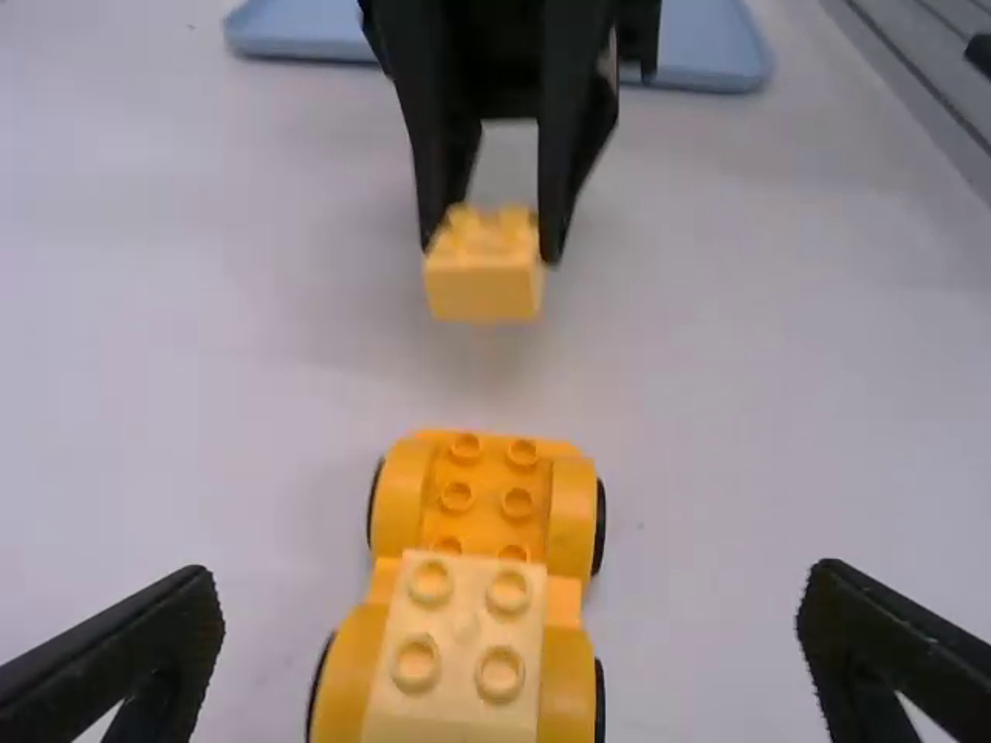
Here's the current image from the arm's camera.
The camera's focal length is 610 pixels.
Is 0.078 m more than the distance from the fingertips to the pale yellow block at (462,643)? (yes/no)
Yes
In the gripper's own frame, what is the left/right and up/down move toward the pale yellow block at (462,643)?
0.010 m to the left, 0.028 m down
